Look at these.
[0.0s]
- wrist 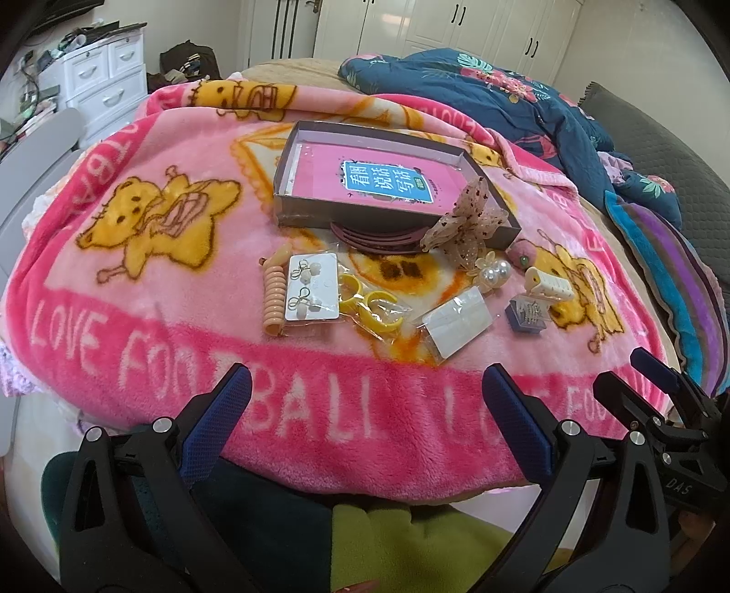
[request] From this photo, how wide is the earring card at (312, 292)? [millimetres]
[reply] 41 millimeters.
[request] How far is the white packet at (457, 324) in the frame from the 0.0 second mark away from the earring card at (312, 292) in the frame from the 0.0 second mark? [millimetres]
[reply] 123 millimeters.
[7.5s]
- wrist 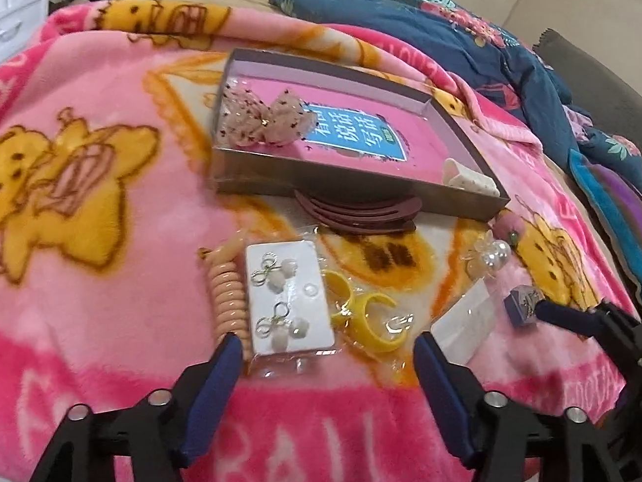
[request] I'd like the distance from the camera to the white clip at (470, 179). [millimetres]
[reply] 275 millimeters.
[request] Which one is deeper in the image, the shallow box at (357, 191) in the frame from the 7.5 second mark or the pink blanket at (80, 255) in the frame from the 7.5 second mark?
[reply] The shallow box.
